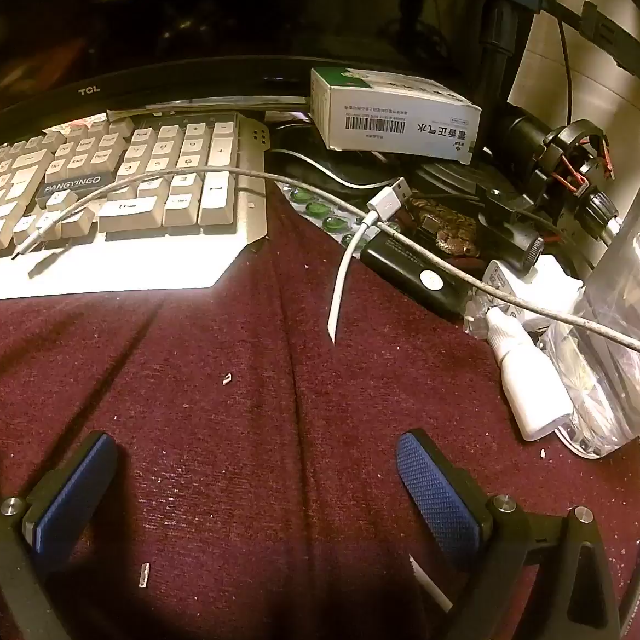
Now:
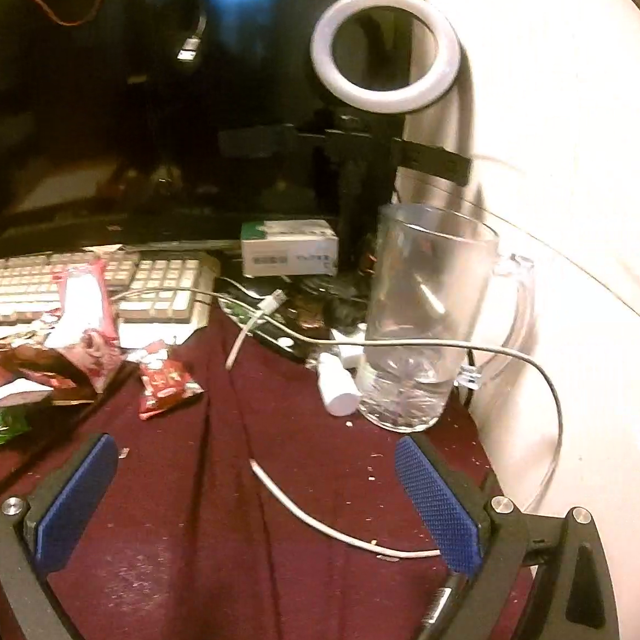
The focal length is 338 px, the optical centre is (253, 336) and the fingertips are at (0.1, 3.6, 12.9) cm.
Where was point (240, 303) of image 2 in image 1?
[323, 193]
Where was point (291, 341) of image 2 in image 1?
[438, 279]
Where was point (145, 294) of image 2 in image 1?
[145, 183]
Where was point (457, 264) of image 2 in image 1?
out of view
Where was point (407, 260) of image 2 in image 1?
out of view
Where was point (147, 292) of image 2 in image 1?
[148, 180]
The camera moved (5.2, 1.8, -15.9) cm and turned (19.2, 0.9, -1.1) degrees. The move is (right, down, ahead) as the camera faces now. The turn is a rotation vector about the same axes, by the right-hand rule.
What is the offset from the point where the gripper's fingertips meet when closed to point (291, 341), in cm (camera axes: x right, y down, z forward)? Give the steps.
Match in image 1: (438, 279)
Lens distortion: too large to triangulate
Depth by eye ≈ 30.2 cm
Right of the camera = (x - centre x) × depth / focal length = (291 - 253) × 30.2 / 338 = 3.4 cm
Down from the camera = (y - centre y) × depth / focal length = (341 - 336) × 30.2 / 338 = 0.4 cm
Offset = (right, down, depth) - fingertips = (3.4, 0.4, 30.2) - (0.1, 3.6, 12.9) = (3.3, -3.2, 17.3) cm
Between the fingers? no
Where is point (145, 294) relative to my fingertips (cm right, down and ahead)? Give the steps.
Match in image 1: (145, 183)
Lens distortion: too large to triangulate
Depth by eye ≈ 34.6 cm
Right of the camera ≈ -11.5 cm
Down from the camera ≈ -4.5 cm
Offset = (right, down, depth) - fingertips = (-11.5, -4.5, 34.6) - (0.1, 3.6, 12.9) = (-11.6, -8.1, 21.7) cm
Between the fingers? no
